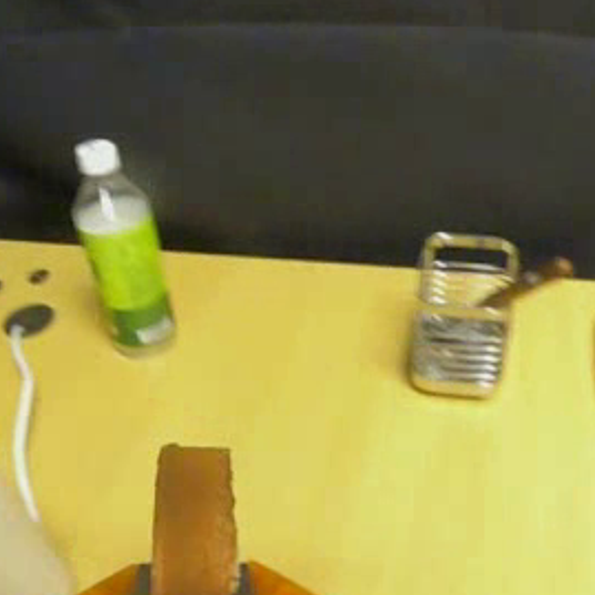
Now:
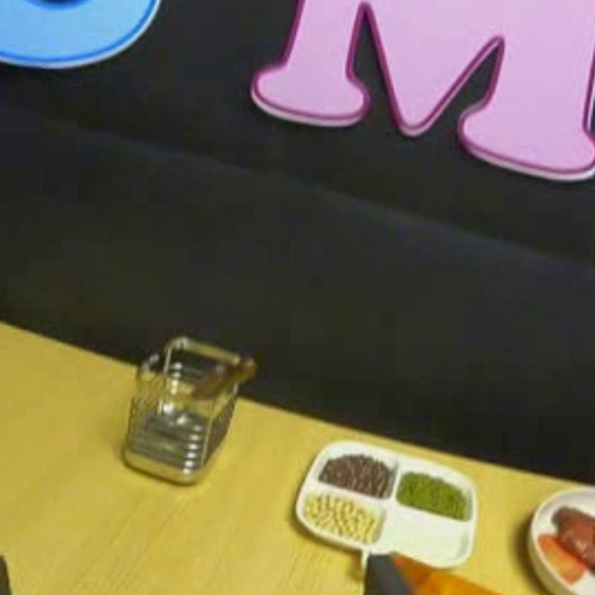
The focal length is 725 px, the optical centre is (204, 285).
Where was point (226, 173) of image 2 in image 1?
[417, 37]
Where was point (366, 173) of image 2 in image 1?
[568, 10]
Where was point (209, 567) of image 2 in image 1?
[563, 489]
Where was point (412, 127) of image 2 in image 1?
out of view
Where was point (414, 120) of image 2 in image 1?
out of view
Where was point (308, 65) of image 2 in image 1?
out of view
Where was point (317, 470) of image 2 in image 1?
out of view
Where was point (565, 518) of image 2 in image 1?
out of view
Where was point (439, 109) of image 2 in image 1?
out of view
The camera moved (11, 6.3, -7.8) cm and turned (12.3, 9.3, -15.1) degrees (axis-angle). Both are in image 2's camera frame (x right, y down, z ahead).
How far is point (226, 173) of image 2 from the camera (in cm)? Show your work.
In image 1: (417, 37)
Lens distortion: too large to triangulate
Depth by eye ≈ 72.4 cm
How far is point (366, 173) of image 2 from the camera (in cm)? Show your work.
In image 1: (568, 10)
Lens distortion: too large to triangulate
Depth by eye ≈ 68.3 cm
